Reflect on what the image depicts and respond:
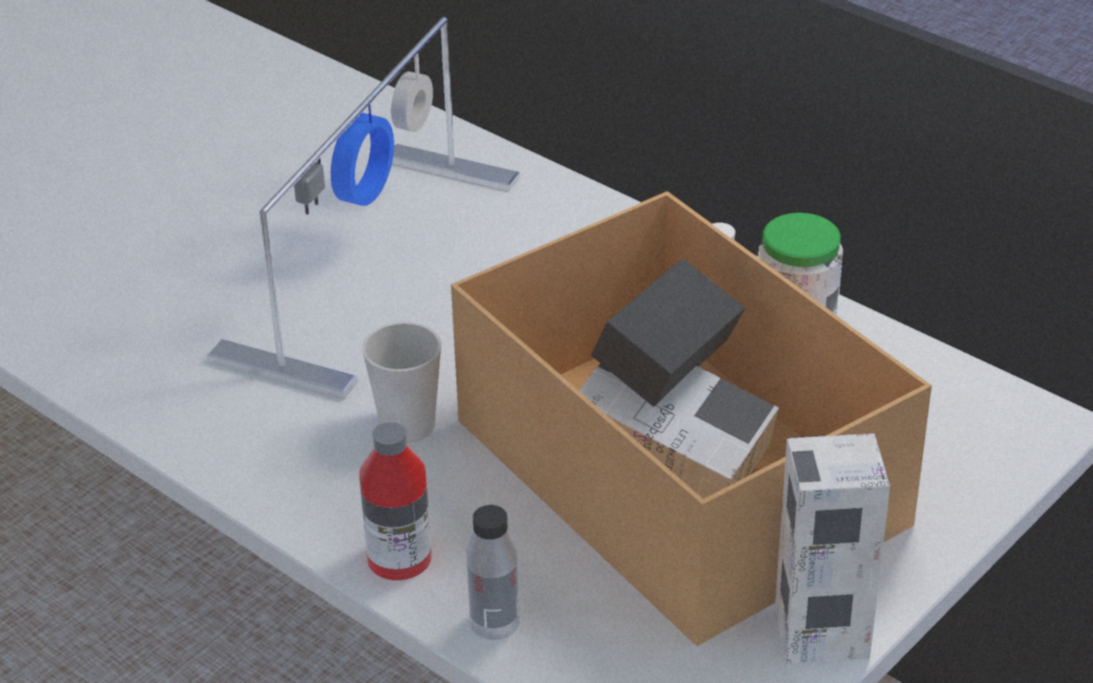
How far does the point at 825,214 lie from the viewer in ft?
8.350

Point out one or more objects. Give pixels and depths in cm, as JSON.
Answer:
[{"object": "charger", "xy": [310, 186], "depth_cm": 209.1}, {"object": "bottle", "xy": [492, 575], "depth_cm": 179.7}]

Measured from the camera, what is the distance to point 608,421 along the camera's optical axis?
5.957 ft

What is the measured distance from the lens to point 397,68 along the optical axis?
2.222 meters

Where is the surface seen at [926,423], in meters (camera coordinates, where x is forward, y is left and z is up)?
(1.873, -0.341, -0.074)

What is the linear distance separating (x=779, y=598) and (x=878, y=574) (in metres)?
0.114

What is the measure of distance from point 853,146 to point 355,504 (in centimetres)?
81.6

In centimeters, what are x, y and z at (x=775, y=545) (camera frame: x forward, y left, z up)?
(182.8, -20.1, -17.8)

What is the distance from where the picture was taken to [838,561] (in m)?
1.744

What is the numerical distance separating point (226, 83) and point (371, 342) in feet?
2.263

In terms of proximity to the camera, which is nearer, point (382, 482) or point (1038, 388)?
point (382, 482)

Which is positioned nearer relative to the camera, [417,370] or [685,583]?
[685,583]

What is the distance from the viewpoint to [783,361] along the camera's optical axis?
2.024 metres

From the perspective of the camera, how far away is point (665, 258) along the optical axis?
213.5 centimetres

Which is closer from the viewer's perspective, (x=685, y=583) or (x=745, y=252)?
(x=685, y=583)

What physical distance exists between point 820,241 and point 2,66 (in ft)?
3.674

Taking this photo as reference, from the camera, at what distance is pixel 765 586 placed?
6.077 feet

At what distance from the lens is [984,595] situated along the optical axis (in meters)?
2.686
